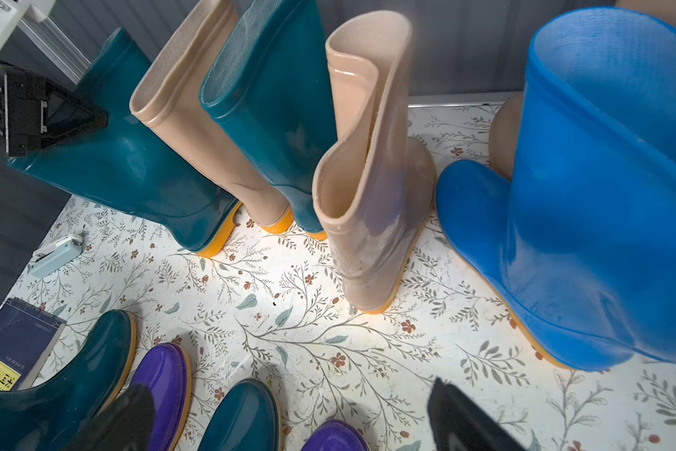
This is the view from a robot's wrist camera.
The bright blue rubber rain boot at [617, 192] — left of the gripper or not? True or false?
false
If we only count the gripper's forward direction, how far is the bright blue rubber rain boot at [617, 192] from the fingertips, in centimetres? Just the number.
7.5
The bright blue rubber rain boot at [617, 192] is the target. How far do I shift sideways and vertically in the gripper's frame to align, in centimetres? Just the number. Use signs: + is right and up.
[15.0, 3.5]
